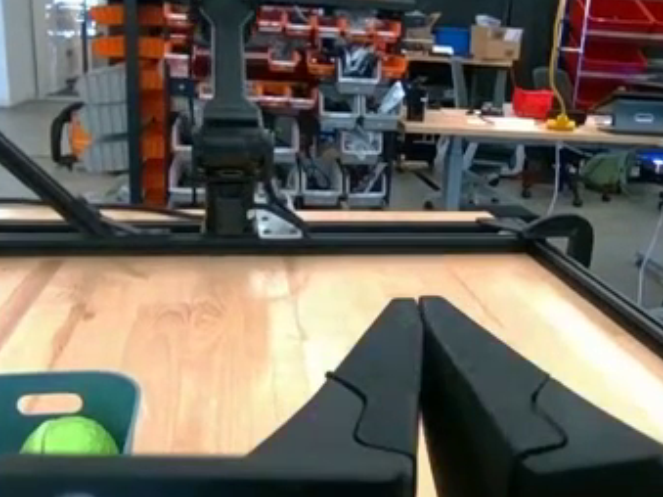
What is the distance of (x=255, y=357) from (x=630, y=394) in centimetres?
28.4

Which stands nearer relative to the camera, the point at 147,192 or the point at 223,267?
the point at 223,267

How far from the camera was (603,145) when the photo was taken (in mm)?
2272

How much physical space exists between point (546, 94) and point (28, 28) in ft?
12.766

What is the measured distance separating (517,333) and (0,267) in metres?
0.500

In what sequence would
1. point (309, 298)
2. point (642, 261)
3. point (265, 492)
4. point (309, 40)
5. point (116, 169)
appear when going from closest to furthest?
1. point (265, 492)
2. point (309, 298)
3. point (309, 40)
4. point (116, 169)
5. point (642, 261)

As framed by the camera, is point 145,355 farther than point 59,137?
No

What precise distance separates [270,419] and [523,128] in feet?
6.938

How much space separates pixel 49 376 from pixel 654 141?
233.4 cm

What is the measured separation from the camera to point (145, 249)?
0.687 m

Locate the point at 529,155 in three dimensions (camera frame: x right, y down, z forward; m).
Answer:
(1.186, -0.558, 3.716)

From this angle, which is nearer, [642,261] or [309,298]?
[309,298]

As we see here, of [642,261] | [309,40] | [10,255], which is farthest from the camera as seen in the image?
[642,261]

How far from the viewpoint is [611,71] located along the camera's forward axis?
139.08 inches

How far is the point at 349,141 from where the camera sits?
6.827ft

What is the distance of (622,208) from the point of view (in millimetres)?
3930

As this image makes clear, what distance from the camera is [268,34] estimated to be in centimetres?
198.6

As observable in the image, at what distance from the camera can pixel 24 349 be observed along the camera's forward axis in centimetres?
49.4

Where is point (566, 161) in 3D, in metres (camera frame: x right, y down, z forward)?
(1.421, -0.527, 3.738)

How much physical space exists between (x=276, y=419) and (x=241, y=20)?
427mm

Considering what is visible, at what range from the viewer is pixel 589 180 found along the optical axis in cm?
404.9

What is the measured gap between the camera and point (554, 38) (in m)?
3.523

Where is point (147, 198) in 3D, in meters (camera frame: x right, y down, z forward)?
(-0.685, -0.189, 2.376)
